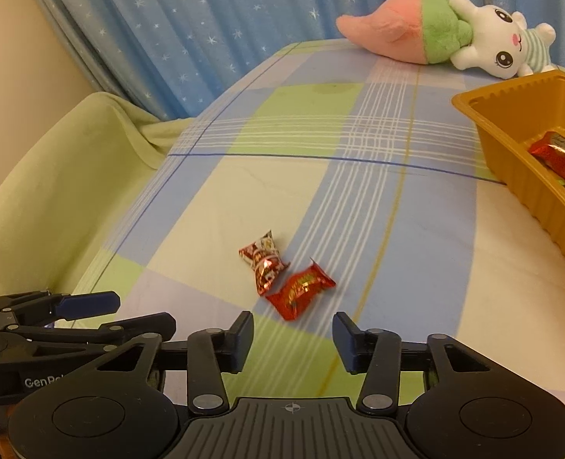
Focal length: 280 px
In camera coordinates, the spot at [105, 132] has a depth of 38.5 inches.
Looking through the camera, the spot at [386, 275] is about 7.8 inches away.
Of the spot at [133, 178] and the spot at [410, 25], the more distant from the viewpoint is the spot at [133, 178].
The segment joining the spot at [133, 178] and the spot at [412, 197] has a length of 46.9 inches.
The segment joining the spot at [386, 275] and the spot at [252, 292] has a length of 4.1 inches.
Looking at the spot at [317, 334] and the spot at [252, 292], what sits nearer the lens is the spot at [317, 334].
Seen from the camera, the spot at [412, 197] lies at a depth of 9.1 inches.
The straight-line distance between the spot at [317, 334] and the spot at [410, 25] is 15.8 inches.
